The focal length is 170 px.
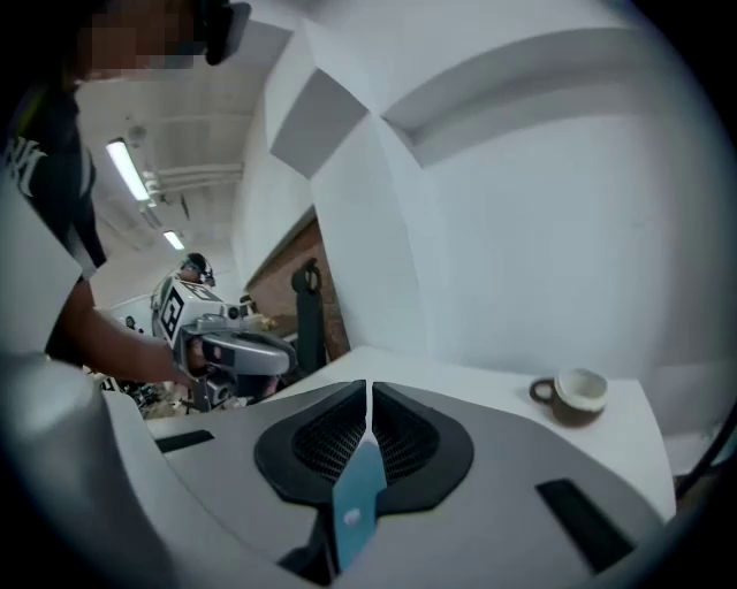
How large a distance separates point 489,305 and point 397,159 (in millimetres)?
499

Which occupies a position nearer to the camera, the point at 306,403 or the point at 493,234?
the point at 306,403

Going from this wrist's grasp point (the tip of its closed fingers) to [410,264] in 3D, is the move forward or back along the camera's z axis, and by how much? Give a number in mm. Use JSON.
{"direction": "forward", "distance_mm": 320}

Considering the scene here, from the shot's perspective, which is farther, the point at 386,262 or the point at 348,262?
the point at 348,262

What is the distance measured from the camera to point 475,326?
511 millimetres

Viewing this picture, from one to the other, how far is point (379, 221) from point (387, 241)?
0.198 ft

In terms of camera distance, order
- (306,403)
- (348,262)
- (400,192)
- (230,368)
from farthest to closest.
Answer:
(348,262) > (400,192) > (230,368) > (306,403)

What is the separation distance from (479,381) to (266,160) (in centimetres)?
178.9

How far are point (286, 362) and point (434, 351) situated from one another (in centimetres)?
41.3

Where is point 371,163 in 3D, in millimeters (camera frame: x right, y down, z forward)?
(6, -361, 412)

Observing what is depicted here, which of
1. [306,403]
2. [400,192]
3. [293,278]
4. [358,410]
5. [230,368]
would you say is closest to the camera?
[306,403]

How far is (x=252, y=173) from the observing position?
4.445 feet

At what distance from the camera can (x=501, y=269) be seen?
416mm

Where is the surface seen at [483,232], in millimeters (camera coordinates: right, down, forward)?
(322, -176, 425)

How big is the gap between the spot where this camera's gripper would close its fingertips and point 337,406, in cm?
2.5

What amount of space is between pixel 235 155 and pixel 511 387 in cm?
313.1

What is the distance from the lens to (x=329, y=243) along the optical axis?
2.140ft

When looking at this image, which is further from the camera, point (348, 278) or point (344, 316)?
point (344, 316)

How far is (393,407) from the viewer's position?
0.08 meters

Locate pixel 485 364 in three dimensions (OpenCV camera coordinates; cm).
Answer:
(39.8, 23.7, 50.9)

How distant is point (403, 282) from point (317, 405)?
16.03 inches

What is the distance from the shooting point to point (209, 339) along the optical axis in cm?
15.1

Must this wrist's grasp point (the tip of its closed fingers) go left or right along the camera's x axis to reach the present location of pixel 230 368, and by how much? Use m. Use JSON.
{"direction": "left", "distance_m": 0.144}

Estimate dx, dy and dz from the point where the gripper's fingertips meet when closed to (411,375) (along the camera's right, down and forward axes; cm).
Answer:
(11.6, 15.4, 30.8)

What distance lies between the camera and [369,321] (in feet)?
2.00

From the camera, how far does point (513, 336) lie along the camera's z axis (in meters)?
0.43

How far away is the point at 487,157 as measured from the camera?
0.34m
